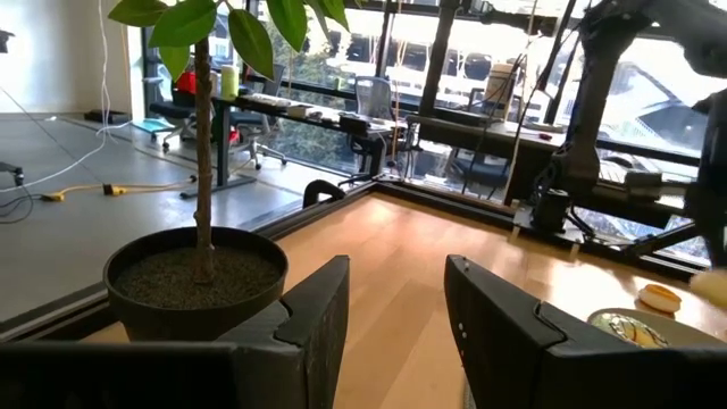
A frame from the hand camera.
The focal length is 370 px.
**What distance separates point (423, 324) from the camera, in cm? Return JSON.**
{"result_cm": 40.0}

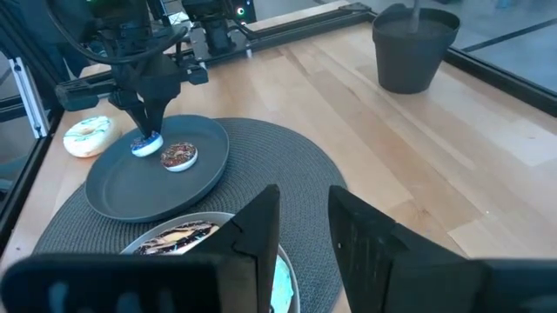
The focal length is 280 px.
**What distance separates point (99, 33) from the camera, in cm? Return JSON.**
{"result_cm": 29.4}

